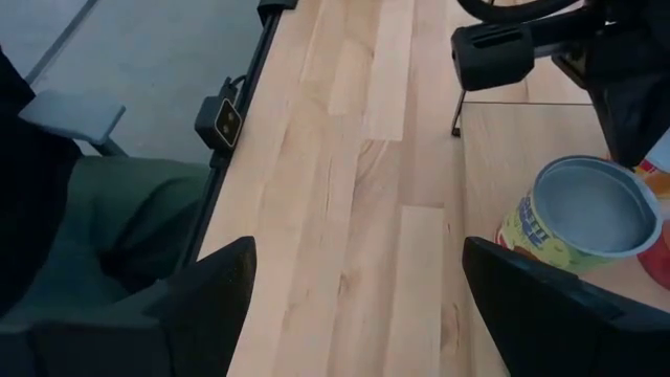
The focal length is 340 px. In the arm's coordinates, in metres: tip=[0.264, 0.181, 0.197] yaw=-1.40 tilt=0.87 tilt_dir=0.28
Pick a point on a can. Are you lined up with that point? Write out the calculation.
Can: pixel (584, 221)
Where the gripper would land, going straight down: (378, 329)
Gap right in the picture ≈ 0.123 m
Gap up in the picture ≈ 0.041 m
Picture right, in the arm's axes = (cos(yaw), sin(yaw)) = (cos(-1.40), sin(-1.40)) = (0.170, -0.985)
Picture up, in the arm's axes = (-sin(yaw), cos(yaw)) = (0.985, 0.170)
Move = gap right × picture right + gap up × picture up = 0.123 × (0.170, -0.985) + 0.041 × (0.985, 0.170) = (0.061, -0.114) m
Target = tip + move = (0.264, 0.181) + (0.061, -0.114) = (0.325, 0.067) m
Distance to move = √(0.061² + (-0.114)²) = 0.129 m
Lined up (within 0.02 m)? 0.129 ≥ 0.02, so no
